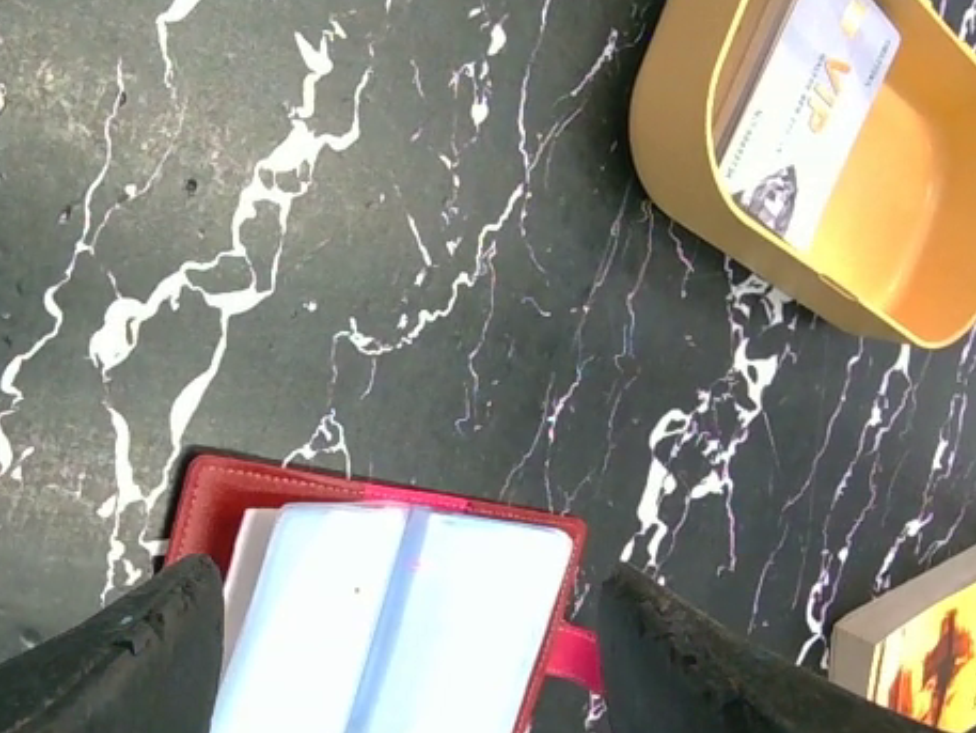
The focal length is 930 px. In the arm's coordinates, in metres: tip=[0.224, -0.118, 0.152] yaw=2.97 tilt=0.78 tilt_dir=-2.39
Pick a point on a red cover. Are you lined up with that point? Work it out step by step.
Red cover: at (227, 484)
Going straight down, the gripper lands at: (163, 405)
Gap right in the picture ~ 0.015 m
Gap up in the picture ~ -0.025 m
Picture right, in the arm's axes = (cos(yaw), sin(yaw)) = (cos(2.97), sin(2.97)) = (-0.985, 0.171)
Picture up, in the arm's axes = (-sin(yaw), cos(yaw)) = (-0.171, -0.985)
Move = gap right * picture right + gap up * picture up = 0.015 * (-0.985, 0.171) + (-0.025) * (-0.171, -0.985) = (-0.010, 0.027) m
Goal = tip + move = (0.224, -0.118) + (-0.010, 0.027) = (0.214, -0.091) m
Length of the move = sqrt((-0.010)**2 + 0.027**2) = 0.029 m
Lined up (within 0.02 m)? 0.029 >= 0.02, so no
